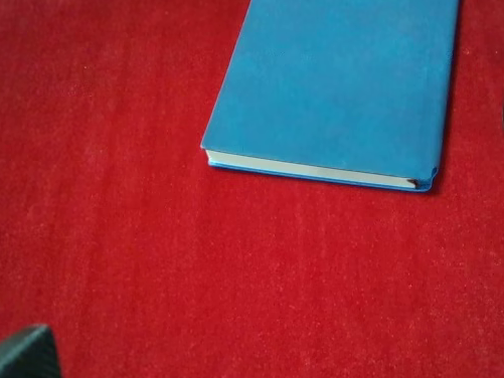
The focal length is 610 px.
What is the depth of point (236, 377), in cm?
34.6
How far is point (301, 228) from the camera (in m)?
0.391
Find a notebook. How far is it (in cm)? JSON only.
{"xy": [335, 90], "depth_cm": 42.4}
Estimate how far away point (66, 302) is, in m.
0.382
